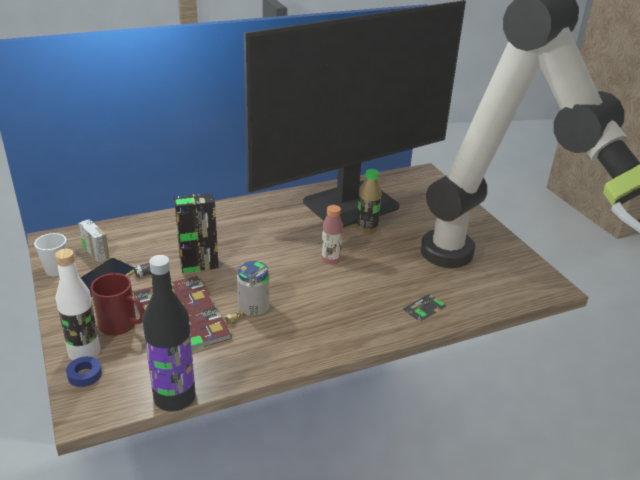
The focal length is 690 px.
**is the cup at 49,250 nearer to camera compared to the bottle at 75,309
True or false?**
false

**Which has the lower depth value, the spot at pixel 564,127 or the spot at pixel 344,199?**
the spot at pixel 564,127

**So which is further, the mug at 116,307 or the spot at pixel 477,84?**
the spot at pixel 477,84

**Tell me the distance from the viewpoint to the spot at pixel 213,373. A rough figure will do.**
130 centimetres

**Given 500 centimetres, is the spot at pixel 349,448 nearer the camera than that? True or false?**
true

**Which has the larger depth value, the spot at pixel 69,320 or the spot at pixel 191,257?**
the spot at pixel 191,257

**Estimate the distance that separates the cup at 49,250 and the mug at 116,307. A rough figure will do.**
26 centimetres

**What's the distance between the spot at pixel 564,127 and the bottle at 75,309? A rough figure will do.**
99 centimetres

